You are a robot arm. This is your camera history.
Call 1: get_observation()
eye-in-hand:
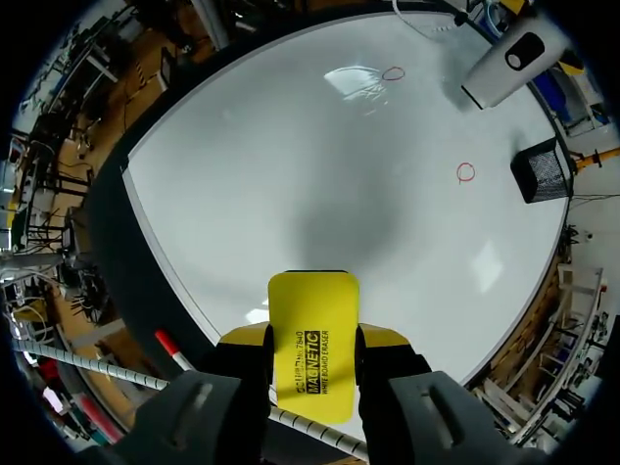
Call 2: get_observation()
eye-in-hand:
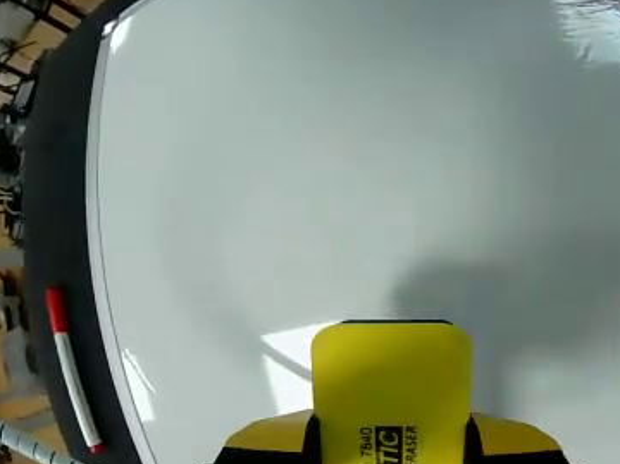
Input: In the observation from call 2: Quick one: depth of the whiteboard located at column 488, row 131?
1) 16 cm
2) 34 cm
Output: 1
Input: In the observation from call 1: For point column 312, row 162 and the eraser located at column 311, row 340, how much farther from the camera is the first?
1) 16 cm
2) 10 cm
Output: 2
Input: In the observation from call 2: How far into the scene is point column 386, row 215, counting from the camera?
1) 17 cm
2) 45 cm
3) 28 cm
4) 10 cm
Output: 1
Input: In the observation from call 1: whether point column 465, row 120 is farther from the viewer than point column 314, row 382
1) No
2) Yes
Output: 2
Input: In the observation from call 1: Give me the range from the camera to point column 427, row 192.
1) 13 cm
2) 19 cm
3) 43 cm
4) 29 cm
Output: 2
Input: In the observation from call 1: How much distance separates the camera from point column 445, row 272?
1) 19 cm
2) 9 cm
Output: 1
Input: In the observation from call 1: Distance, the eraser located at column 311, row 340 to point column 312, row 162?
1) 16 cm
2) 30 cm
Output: 1
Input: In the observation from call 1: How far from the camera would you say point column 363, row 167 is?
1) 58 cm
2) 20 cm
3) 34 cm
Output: 2
